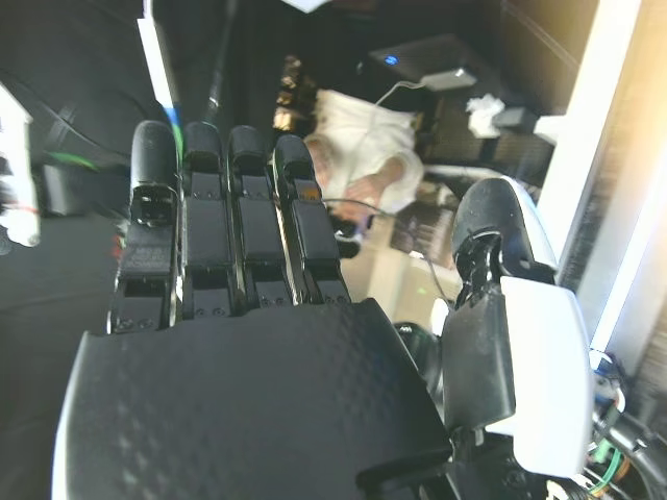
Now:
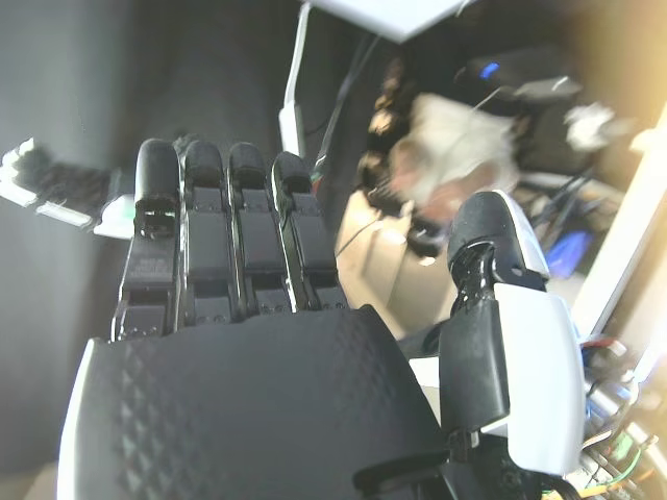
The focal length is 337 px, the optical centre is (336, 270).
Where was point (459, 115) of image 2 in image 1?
[361, 111]
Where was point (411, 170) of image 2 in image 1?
[322, 168]
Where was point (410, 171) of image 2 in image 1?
[321, 169]
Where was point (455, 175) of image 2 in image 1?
[366, 171]
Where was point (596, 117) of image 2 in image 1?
[490, 108]
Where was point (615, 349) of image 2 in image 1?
hidden
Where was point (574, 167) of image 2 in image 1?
[469, 158]
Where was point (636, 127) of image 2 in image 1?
[526, 117]
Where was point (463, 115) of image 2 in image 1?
[365, 111]
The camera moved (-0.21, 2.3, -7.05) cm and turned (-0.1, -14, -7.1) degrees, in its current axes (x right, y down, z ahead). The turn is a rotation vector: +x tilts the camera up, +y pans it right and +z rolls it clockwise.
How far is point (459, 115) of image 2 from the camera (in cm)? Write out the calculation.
Same point in image 1: (361, 111)
Lens distortion: small
Without the rotation = (361, 111) rotated by (0.1, 14, 7.1) degrees = (468, 111)
Disparity in x = 468 - 459 = 9 px, too small to triangulate
Depth ≈ 118.3 cm
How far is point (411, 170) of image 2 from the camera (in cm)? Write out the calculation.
Same point in image 1: (322, 168)
Lens distortion: small
Without the rotation = (322, 168) rotated by (0.1, 14, 7.1) degrees = (418, 169)
Disparity in x = 418 - 411 = 7 px, too small to triangulate
Depth ≈ 129.3 cm
